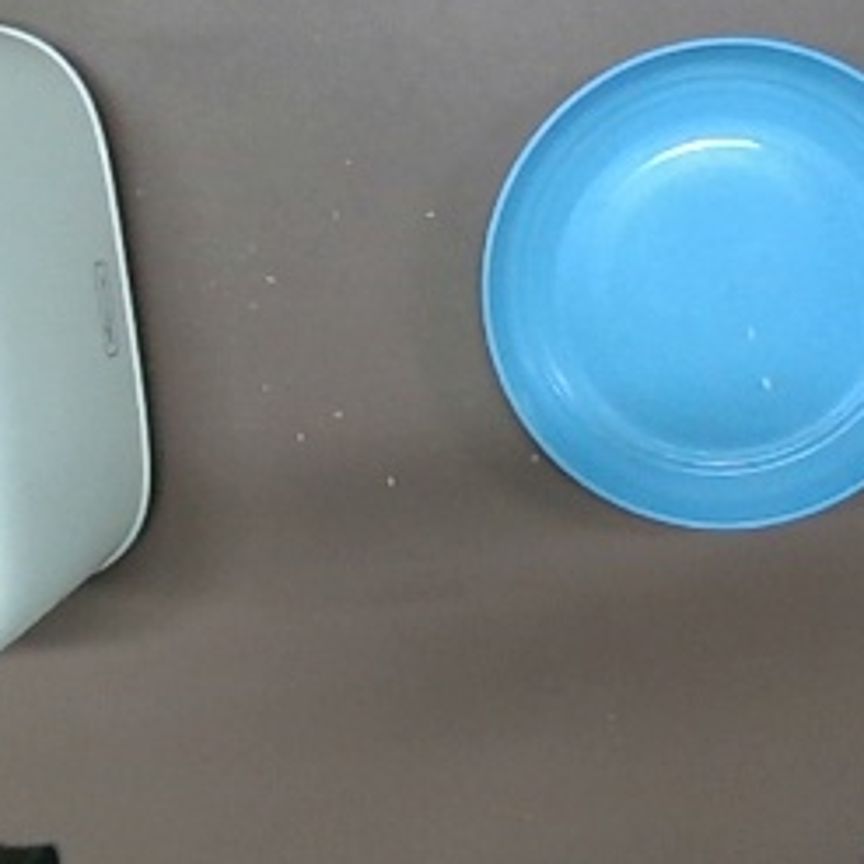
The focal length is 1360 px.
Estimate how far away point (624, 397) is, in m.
0.569
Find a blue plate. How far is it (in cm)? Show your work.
Pixel: (732, 257)
Endpoints: (729, 40), (729, 526)
Size in pixels = 526 - 40 = 486 px
True size ~ 19.8 cm
Distance from the camera = focal length * true size / size in pixels = 1360 * 19.8 / 486 = 55.4 cm
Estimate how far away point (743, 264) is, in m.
0.561
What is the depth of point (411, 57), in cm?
55.5
